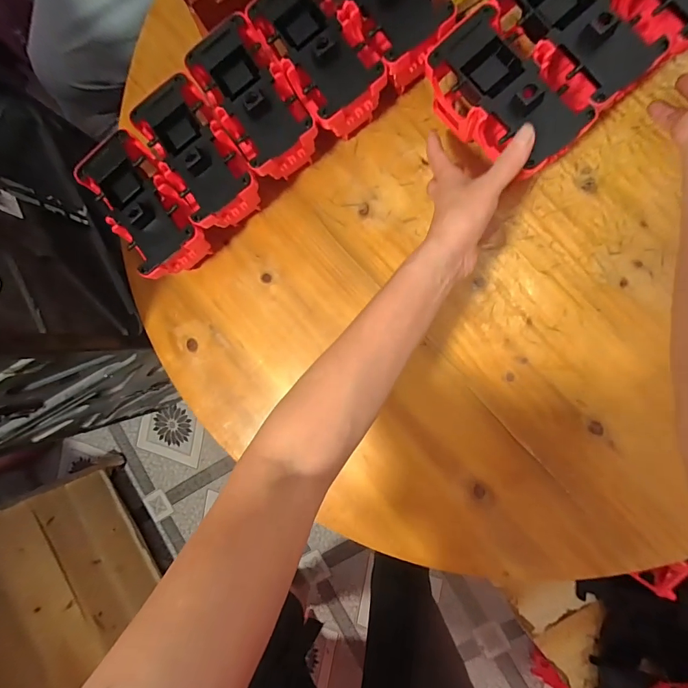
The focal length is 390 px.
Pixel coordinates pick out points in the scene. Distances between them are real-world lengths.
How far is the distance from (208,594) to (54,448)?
4.973 ft

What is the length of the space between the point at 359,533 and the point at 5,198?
571 millimetres

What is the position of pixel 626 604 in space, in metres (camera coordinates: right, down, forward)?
(0.402, 0.371, 0.559)

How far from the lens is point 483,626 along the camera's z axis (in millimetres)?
1139

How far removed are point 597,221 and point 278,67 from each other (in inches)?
14.84

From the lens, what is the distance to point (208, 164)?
1.345 ft

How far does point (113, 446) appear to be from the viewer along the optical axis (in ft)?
4.328

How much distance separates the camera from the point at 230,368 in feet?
1.642

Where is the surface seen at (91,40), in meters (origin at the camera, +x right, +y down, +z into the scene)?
(-0.425, -0.510, 0.660)

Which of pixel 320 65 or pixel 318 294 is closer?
pixel 320 65

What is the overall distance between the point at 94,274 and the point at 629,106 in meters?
0.676

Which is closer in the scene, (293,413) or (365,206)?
(293,413)

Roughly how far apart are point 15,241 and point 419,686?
2.445 ft

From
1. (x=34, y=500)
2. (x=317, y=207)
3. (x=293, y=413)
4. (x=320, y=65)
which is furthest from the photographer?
(x=34, y=500)

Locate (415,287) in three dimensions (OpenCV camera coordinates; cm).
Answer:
(5.7, -4.5, 31.1)

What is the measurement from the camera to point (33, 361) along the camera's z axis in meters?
0.419

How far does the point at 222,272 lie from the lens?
0.504 metres

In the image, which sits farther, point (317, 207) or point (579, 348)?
point (317, 207)

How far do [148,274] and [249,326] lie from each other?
0.422 feet

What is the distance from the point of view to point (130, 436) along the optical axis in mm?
1308

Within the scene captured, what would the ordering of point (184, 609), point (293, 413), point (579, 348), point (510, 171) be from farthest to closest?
point (579, 348), point (510, 171), point (293, 413), point (184, 609)

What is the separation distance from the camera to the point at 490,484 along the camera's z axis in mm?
444

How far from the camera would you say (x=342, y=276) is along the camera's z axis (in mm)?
478
